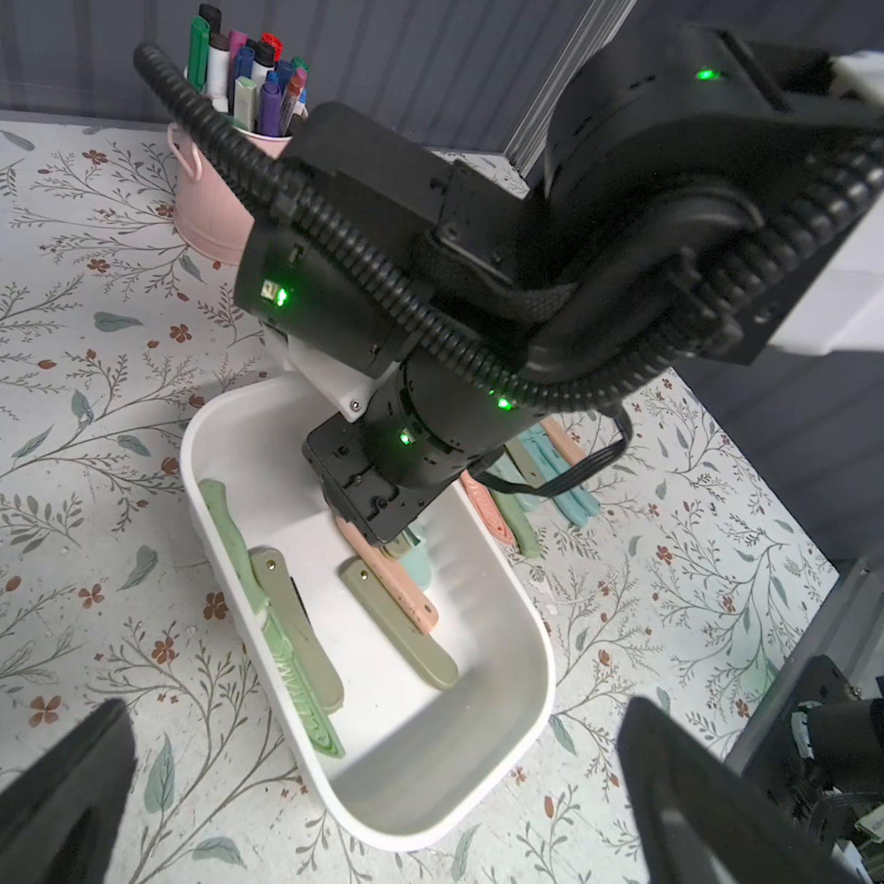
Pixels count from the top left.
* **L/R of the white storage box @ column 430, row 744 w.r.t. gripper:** right
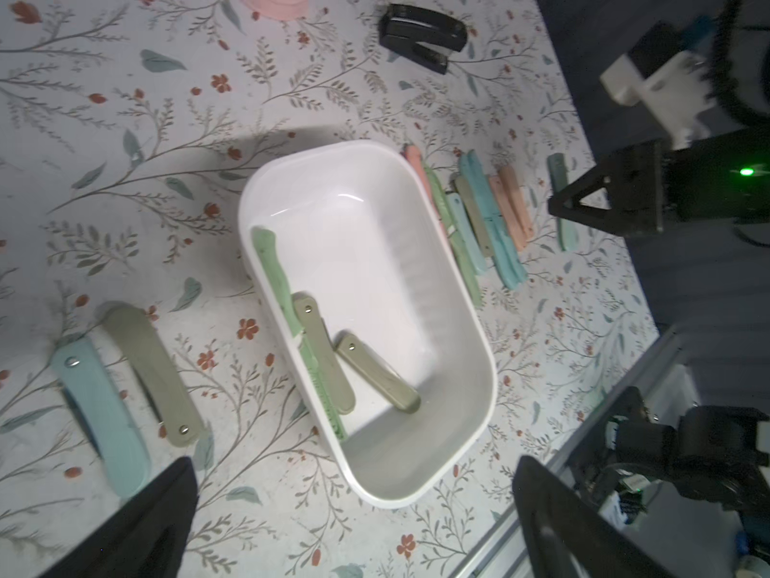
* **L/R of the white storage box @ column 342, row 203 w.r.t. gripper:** left
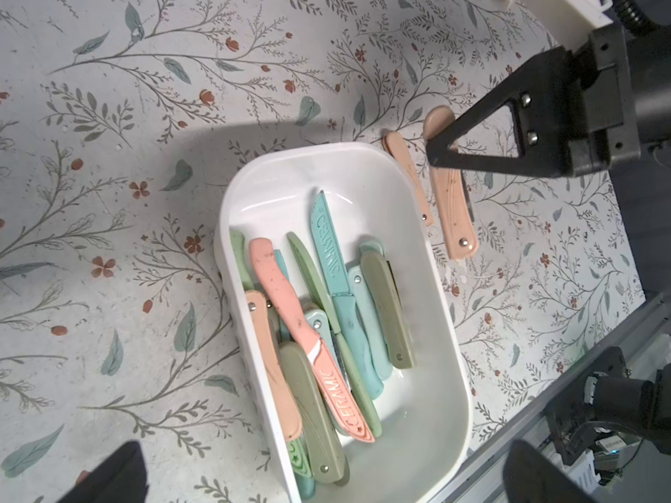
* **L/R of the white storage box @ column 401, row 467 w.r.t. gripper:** right
